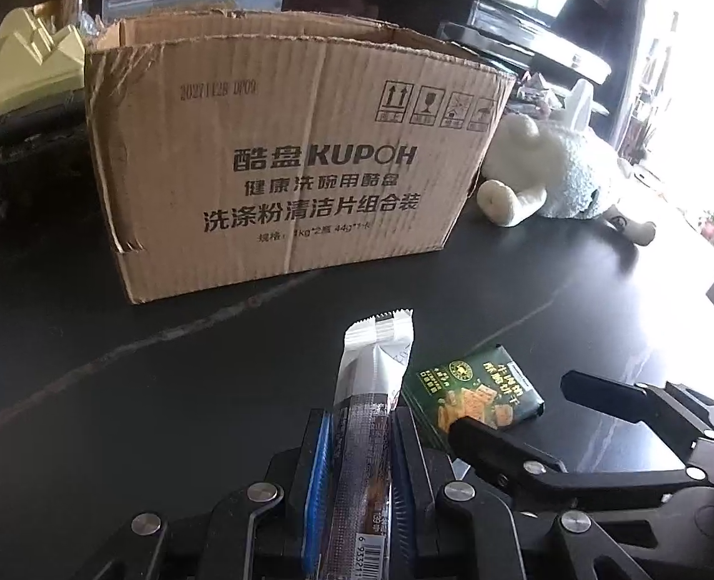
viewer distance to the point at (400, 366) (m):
0.131
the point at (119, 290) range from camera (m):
0.212
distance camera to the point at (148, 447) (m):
0.150
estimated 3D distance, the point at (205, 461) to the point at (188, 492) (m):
0.017
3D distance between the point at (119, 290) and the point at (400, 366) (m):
0.188
